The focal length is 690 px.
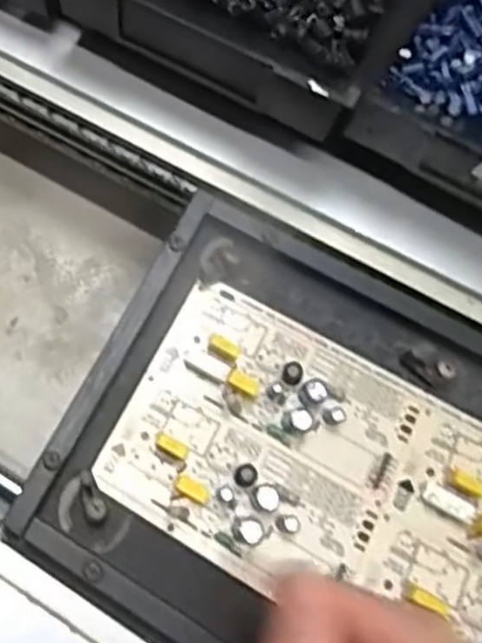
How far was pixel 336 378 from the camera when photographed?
323mm

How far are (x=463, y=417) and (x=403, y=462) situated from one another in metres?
0.03

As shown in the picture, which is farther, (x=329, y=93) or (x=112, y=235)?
(x=112, y=235)

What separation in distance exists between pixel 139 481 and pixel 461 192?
18.4 centimetres

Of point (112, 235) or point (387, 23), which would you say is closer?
point (387, 23)

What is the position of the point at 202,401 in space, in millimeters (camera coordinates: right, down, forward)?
(-18, 33, 311)

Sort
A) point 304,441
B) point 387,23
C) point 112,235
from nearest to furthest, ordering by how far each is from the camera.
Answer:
point 387,23, point 304,441, point 112,235

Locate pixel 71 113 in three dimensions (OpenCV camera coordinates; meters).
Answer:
(-0.085, -0.106, 0.335)

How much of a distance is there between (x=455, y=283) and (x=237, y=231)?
9.9cm

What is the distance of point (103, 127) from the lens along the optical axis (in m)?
0.34

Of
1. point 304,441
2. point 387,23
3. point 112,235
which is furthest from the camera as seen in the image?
point 112,235

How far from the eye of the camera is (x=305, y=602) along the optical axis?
0.747 ft

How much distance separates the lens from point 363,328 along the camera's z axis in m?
0.33

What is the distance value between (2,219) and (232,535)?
242mm

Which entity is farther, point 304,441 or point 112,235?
point 112,235

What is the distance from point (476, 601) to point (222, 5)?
26.8cm

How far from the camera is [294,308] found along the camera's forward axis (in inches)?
13.03

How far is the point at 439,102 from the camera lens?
1.026 feet

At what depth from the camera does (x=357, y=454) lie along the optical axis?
0.32 m

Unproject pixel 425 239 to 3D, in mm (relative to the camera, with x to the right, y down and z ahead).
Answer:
(83, -40, 341)

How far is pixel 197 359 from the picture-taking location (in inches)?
12.39

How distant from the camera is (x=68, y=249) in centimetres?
42.8

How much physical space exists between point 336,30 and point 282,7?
0.03 m
